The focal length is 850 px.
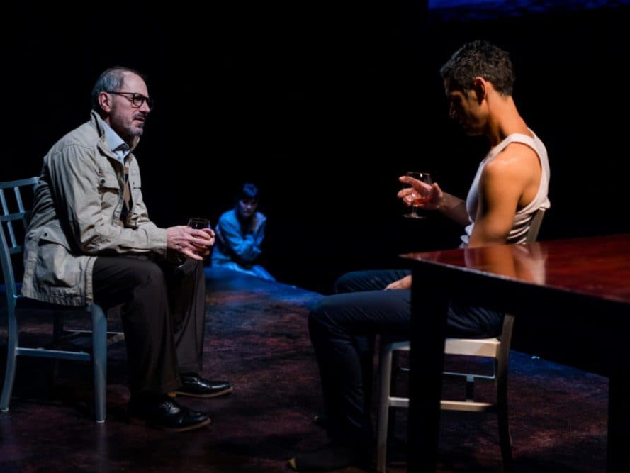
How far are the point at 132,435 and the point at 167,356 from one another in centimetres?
29

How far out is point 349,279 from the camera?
115 inches

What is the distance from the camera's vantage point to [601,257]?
2.03 m

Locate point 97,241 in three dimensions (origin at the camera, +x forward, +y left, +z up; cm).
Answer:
(296, 76, -2)

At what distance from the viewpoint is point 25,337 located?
4.23 metres

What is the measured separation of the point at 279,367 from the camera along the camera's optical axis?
148 inches

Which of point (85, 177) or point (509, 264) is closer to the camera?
point (509, 264)

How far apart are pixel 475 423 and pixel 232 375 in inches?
42.9

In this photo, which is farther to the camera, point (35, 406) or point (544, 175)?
point (35, 406)

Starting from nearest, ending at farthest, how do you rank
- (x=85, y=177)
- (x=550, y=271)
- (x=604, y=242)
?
(x=550, y=271) → (x=604, y=242) → (x=85, y=177)

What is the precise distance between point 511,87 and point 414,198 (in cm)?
46

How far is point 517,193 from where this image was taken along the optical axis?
2319 millimetres

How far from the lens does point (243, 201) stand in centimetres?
613

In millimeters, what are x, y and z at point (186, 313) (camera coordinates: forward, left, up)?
(3213, 487, -291)

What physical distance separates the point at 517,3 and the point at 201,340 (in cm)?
345

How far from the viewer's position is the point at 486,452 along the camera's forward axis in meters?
2.78

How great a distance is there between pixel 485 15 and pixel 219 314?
271 cm

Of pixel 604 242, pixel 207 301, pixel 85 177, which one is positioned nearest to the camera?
pixel 604 242

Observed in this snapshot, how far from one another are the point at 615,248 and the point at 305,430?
128 centimetres

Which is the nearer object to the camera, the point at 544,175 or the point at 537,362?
the point at 544,175

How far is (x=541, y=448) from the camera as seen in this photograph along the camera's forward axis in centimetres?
281

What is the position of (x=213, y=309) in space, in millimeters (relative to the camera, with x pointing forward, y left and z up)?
(4921, 589, -424)

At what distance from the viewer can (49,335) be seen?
4275 mm
